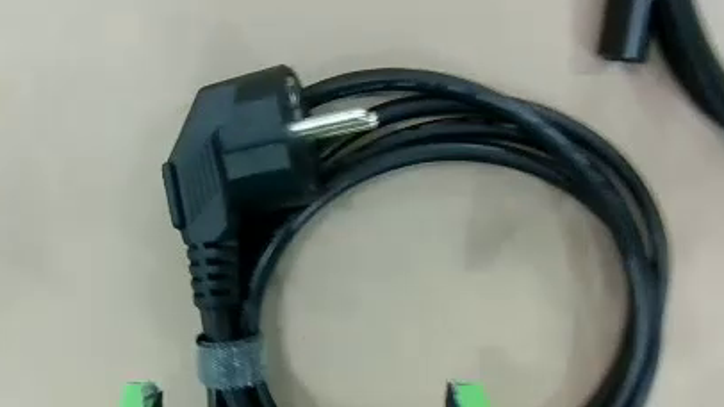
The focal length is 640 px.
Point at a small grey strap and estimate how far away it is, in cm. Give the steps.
Position in the image: (230, 366)
Edges: (198, 367), (263, 361)
Span in the image = sqrt((263 - 198)^2 + (367 - 361)^2) = 65 px
Physical span ≈ 1.8 cm
Distance = focal length * physical span / span in the image = 640 * 1.8 / 65 = 17.7 cm
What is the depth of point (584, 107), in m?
0.18
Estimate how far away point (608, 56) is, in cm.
17.4
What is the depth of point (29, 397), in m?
0.20
